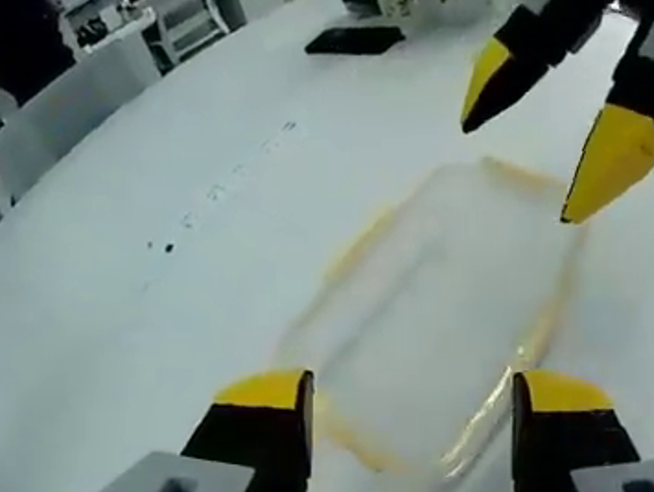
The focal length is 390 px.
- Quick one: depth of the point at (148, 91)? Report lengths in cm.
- Approximately 80.1 cm.
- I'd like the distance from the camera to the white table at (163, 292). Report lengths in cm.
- Approximately 34.1 cm.
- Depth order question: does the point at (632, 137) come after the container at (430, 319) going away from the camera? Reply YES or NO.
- NO.
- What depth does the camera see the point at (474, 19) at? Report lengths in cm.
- Approximately 52.0 cm.
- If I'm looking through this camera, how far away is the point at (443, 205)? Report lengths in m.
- Approximately 0.302 m.
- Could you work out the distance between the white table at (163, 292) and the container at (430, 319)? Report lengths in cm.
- Approximately 24.0 cm.
